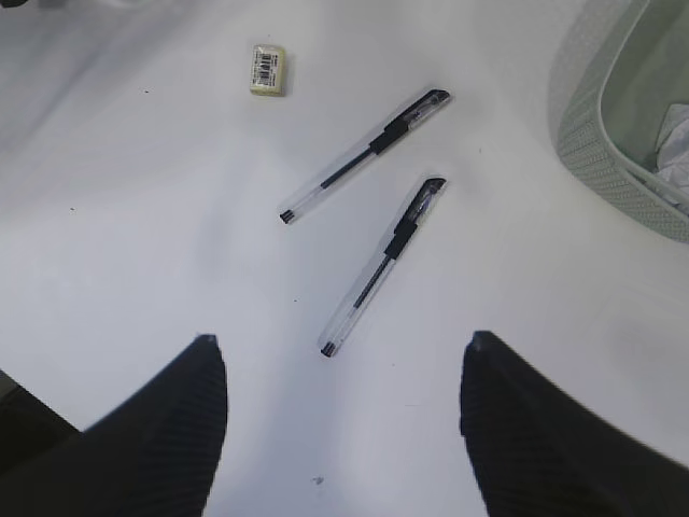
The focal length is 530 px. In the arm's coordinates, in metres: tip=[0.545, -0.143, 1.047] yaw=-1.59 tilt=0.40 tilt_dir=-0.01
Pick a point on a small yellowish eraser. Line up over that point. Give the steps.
Small yellowish eraser: at (269, 64)
Going straight down, the gripper lands at: (335, 262)
Error right in the image ≈ -0.047 m
Error up in the image ≈ 0.141 m
Image right, in the arm's axes = (cos(yaw), sin(yaw)) = (cos(-1.59), sin(-1.59)) = (-0.019, -1.000)
Image up, in the arm's axes = (-sin(yaw), cos(yaw)) = (1.000, -0.019)
Move = error right * image right + error up * image up = -0.047 * (-0.019, -1.000) + 0.141 * (1.000, -0.019) = (0.142, 0.044) m
Target = tip + move = (0.545, -0.143) + (0.142, 0.044) = (0.687, -0.099) m
Length of the move = sqrt(0.142^2 + 0.044^2) = 0.149 m
Lined up to begin with (within 0.02 m)? 0.149 >= 0.02, so no
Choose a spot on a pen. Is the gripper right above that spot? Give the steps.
Pen: at (350, 311)
Going straight down, the gripper lands at: (335, 262)
Error right in the image ≈ 0.011 m
Error up in the image ≈ -0.036 m
Image right, in the arm's axes = (cos(yaw), sin(yaw)) = (cos(-1.59), sin(-1.59)) = (-0.019, -1.000)
Image up, in the arm's axes = (-sin(yaw), cos(yaw)) = (1.000, -0.019)
Move = error right * image right + error up * image up = 0.011 * (-0.019, -1.000) + (-0.036) * (1.000, -0.019) = (-0.036, -0.010) m
Target = tip + move = (0.545, -0.143) + (-0.036, -0.010) = (0.509, -0.153) m
Length of the move = sqrt((-0.036)^2 + (-0.010)^2) = 0.037 m
Lined up (within 0.02 m)? 0.037 >= 0.02, so no
